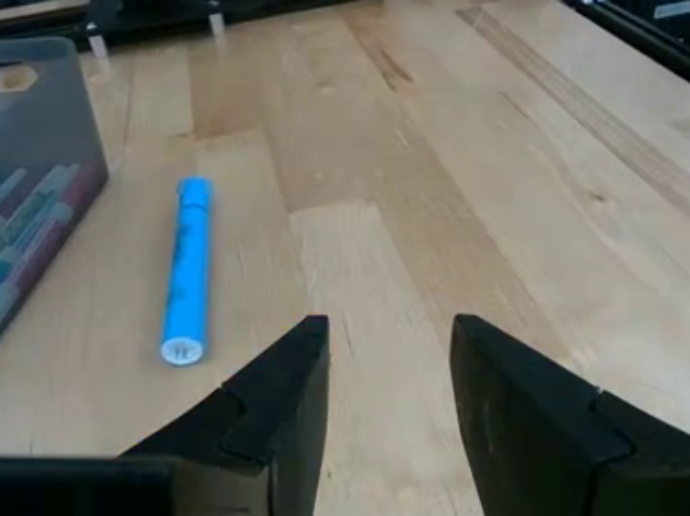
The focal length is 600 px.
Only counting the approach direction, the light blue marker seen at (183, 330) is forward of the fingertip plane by 0.118 m.
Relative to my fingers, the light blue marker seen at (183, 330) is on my left.
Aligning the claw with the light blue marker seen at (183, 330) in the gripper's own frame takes 0.075 m left and 0.063 m down.
